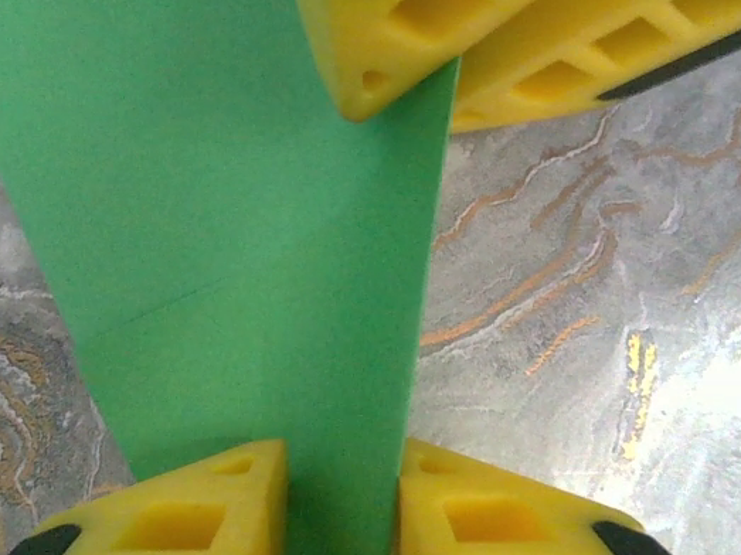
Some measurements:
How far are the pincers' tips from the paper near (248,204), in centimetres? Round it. 5
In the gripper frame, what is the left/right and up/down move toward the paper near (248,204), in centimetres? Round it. 2 left, 4 up
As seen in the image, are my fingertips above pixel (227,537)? yes
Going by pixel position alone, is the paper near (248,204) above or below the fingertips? above
